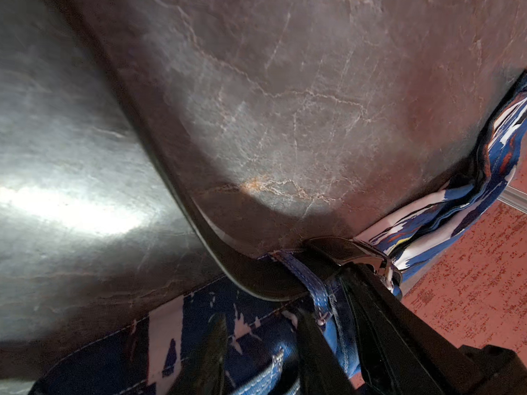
What is the lateral distance, with direction, from the gripper tips to the buckle at 376,262 (cm)?
=> 10.0 right
How far should I advance the hand so its fingertips are level with the buckle at 376,262 (cm)? Just the number.
=> 9.6
